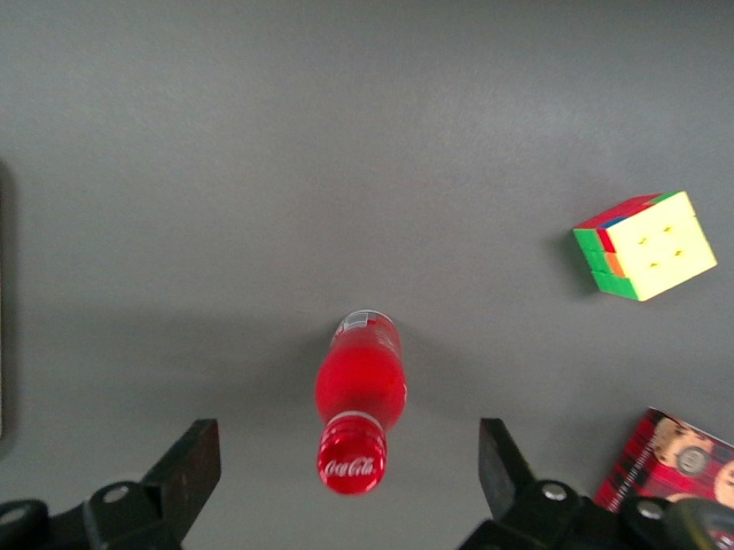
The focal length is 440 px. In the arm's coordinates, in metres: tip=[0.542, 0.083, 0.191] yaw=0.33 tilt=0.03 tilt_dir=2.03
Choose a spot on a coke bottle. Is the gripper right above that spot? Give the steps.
Coke bottle: at (359, 400)
Going straight down, the gripper lands at: (356, 353)
Error right in the picture ~ 0.002 m
Error up in the picture ~ -0.015 m
Picture right, in the arm's axes = (cos(yaw), sin(yaw)) = (cos(0.33), sin(0.33)) = (0.946, 0.324)
Picture up, in the arm's axes = (-sin(yaw), cos(yaw)) = (-0.324, 0.946)
Move = error right * picture right + error up * picture up = 0.002 * (0.946, 0.324) + (-0.015) * (-0.324, 0.946) = (0.007, -0.014) m
Target = tip + move = (0.542, 0.083) + (0.007, -0.014) = (0.549, 0.069) m
Distance to move = sqrt(0.007**2 + (-0.014)**2) = 0.016 m
Lined up (within 0.02 m)? 0.016 < 0.02, so yes
